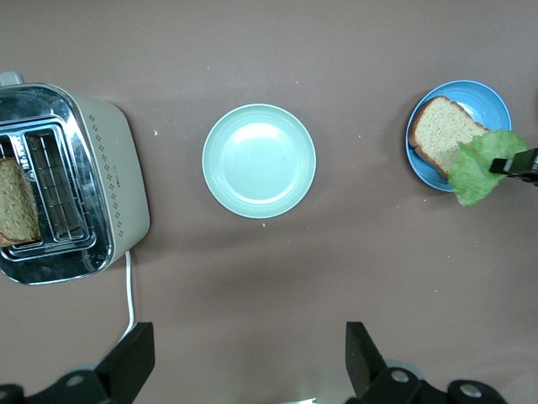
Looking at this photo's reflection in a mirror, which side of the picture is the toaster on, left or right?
Right.
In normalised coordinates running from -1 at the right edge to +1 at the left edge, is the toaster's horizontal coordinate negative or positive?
Positive.
